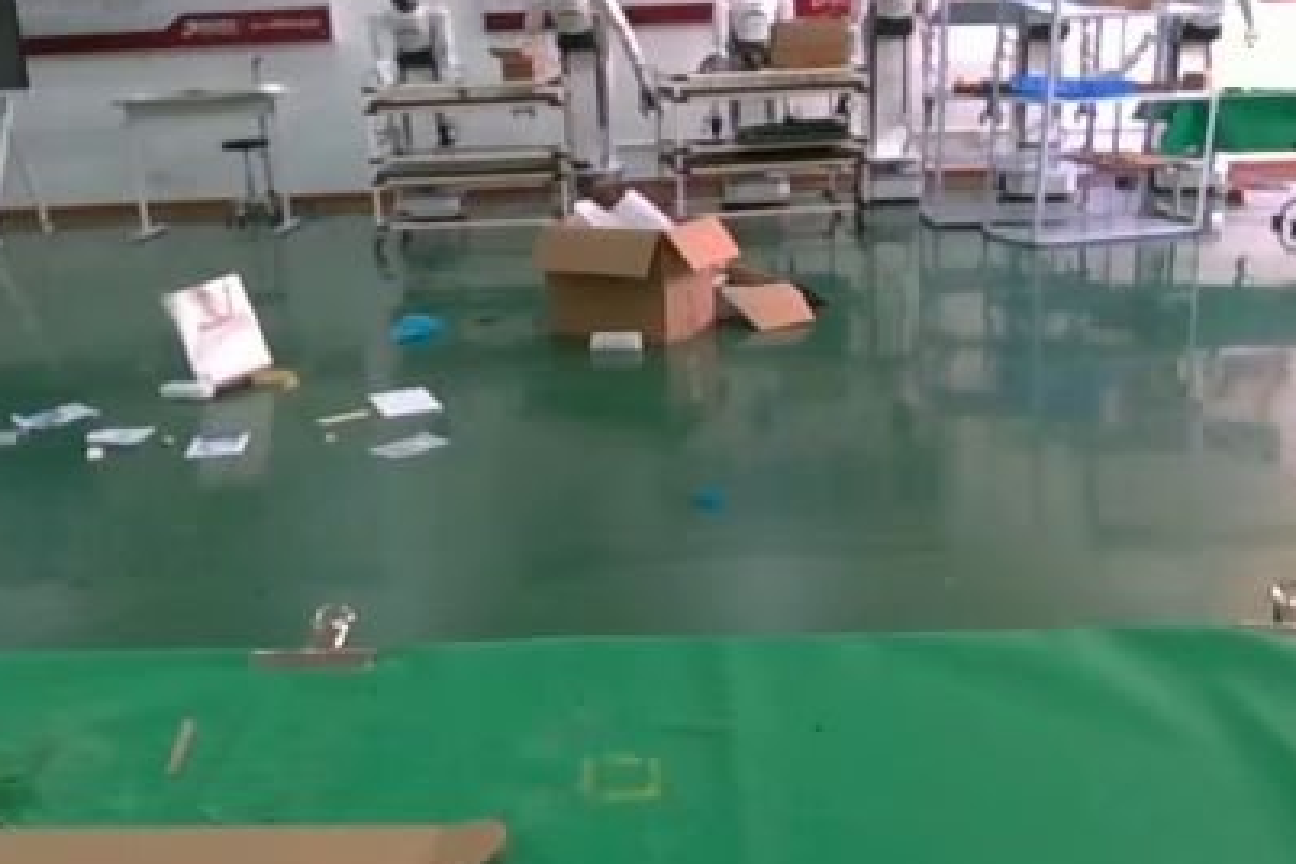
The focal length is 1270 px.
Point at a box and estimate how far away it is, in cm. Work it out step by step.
Pixel: (617, 278)
Edges: (550, 285), (714, 281)
Size in the image = sqrt((714 - 550)^2 + (285 - 281)^2) = 164 px
Physical size ≈ 56.5 cm
Depth = focal length * physical size / size in the image = 1270 * 56.5 / 164 = 437.5 cm
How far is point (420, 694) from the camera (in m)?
0.715
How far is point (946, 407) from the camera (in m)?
3.890
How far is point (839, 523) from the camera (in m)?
3.067
